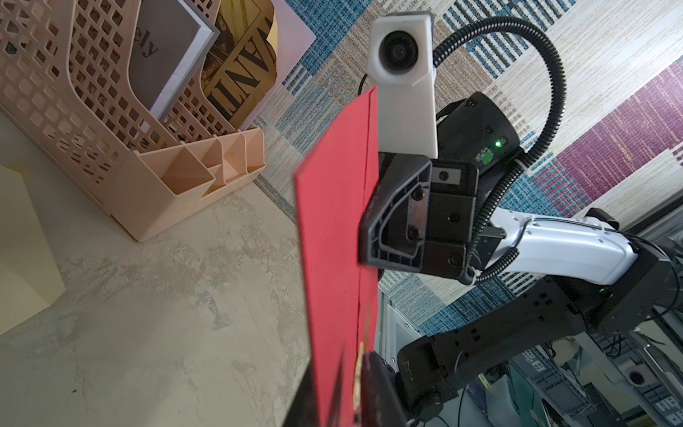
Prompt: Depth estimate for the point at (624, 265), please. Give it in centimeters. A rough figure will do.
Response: 36 centimeters

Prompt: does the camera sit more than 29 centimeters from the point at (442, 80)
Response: yes

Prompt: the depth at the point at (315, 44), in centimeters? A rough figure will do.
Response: 61 centimeters

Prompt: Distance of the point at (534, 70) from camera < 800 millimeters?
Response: yes

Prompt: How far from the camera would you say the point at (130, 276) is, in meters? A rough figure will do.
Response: 0.36 meters

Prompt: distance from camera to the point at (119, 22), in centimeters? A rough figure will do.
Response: 39 centimeters

